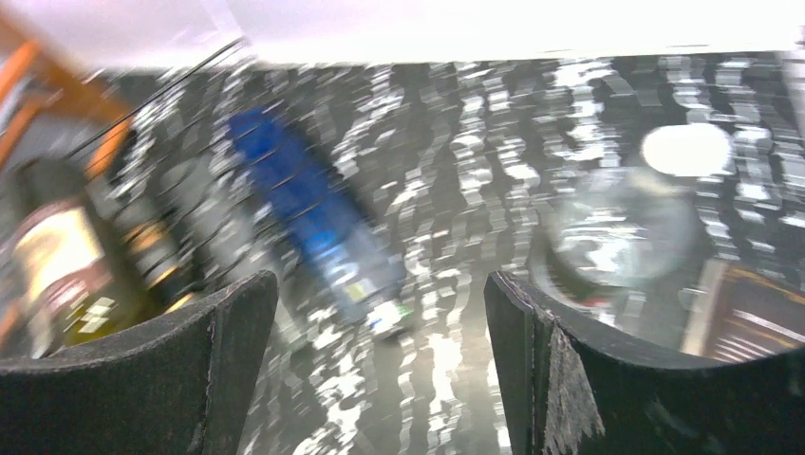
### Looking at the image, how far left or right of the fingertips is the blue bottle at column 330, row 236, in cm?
7 cm to the left, roughly.

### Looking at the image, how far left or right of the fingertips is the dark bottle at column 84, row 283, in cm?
23 cm to the left, roughly.

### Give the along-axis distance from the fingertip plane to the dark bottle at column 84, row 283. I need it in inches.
Looks like 3 in.

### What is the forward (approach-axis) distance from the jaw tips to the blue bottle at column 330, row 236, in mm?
Close to 198 mm.

